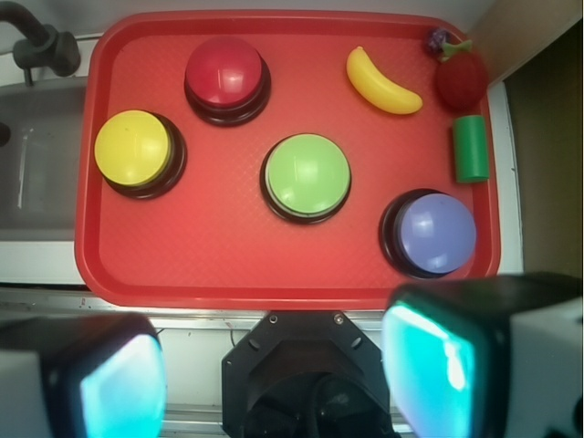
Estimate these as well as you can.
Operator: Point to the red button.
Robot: 224,73
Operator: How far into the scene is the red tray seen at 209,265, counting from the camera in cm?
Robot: 28.7 cm
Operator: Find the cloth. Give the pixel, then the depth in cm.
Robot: not in this picture
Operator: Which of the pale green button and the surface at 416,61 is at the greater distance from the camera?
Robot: the surface at 416,61
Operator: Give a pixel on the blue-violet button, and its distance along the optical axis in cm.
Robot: 437,233, 25.7 cm
